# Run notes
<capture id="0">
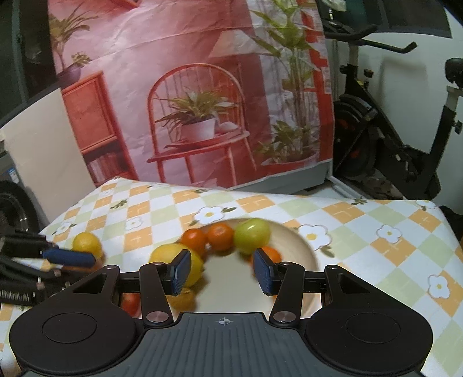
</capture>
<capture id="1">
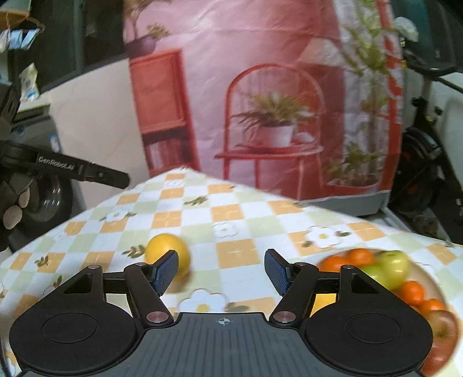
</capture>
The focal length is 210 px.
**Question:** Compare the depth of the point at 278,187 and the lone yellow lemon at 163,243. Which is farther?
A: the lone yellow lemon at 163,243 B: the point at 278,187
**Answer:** B: the point at 278,187

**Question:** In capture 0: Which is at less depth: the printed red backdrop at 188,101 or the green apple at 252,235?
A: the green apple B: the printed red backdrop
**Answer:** A: the green apple

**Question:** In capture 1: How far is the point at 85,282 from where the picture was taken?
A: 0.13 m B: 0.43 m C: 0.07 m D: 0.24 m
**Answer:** C: 0.07 m

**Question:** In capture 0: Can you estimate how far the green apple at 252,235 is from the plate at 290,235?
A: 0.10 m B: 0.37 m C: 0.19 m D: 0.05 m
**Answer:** D: 0.05 m

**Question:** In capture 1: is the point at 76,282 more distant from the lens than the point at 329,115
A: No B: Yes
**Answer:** A: No

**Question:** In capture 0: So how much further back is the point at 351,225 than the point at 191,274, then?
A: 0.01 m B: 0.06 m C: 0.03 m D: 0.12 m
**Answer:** B: 0.06 m

